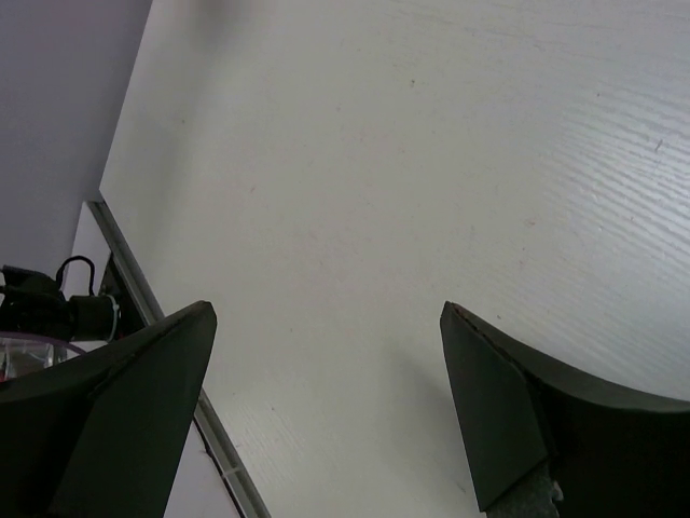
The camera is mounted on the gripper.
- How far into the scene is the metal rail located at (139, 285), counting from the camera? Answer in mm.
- It's 572 mm away.
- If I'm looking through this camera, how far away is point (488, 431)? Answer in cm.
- 10.3 cm or so.
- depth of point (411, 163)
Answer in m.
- 0.276 m or so.
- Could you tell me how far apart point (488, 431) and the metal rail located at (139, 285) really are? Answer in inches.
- About 22.3 in, straight-line.
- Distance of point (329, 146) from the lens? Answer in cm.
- Around 33.3 cm.
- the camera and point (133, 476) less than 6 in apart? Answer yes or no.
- yes
